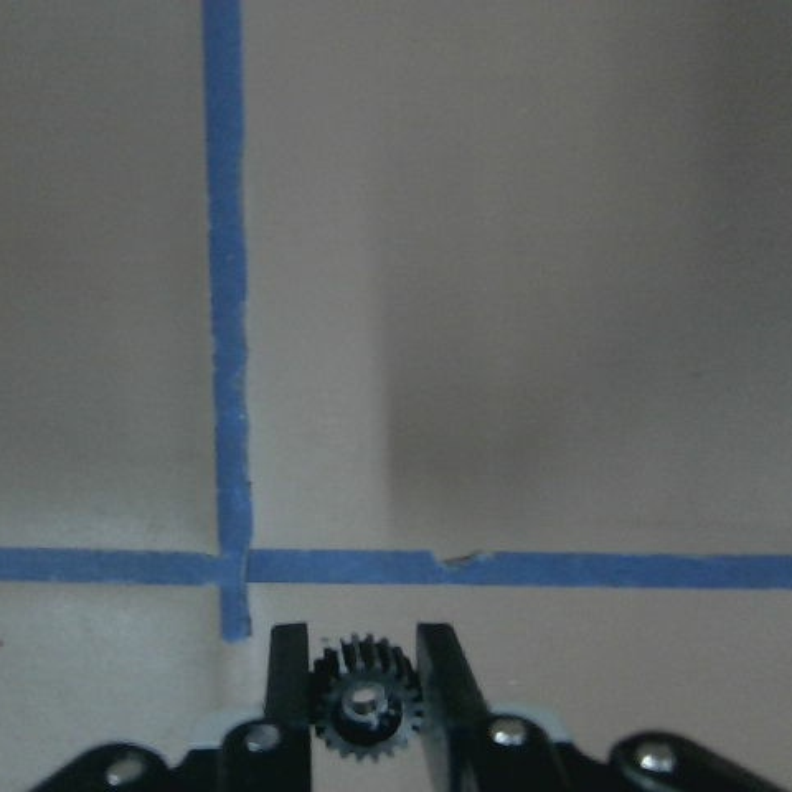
The gap between the jaw tips and the bearing gear near (365,683) is about 0.026 meters.
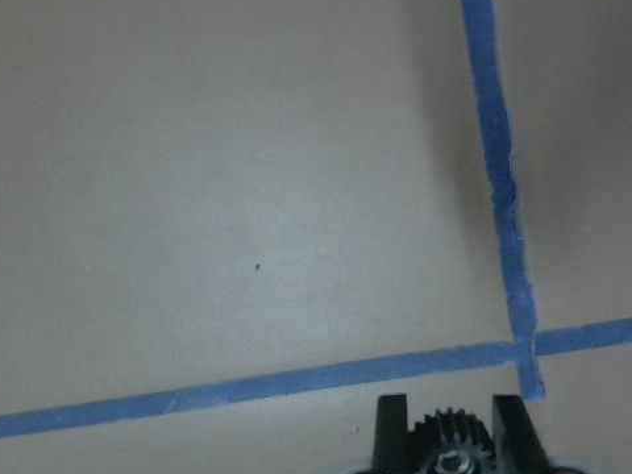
The gap between the jaw tips and the bearing gear near (449,447) is about 0.020 meters.
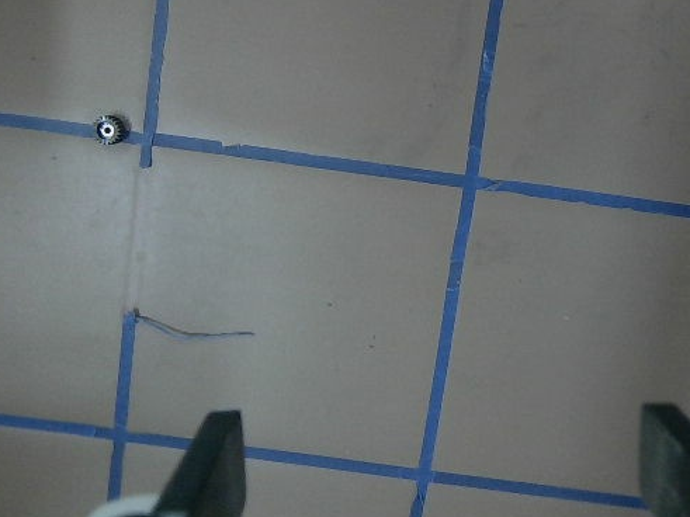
The gap between the jaw tips and the small black bearing gear near (110,127) is about 0.409 meters.
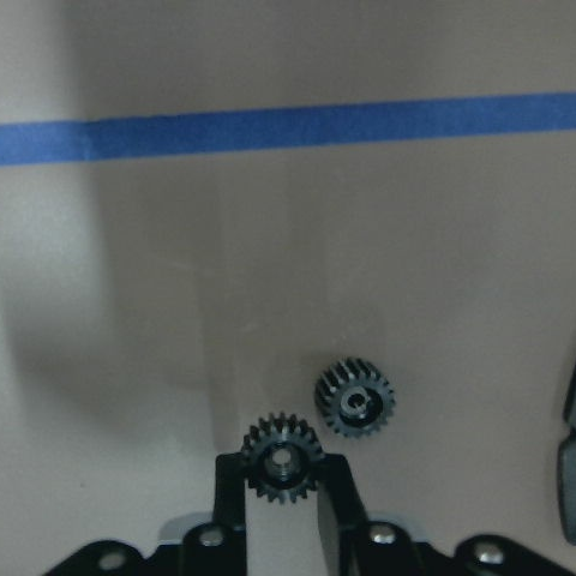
The gap between the jaw tips and the small black bearing gear near (352,393) is about 0.035 meters.
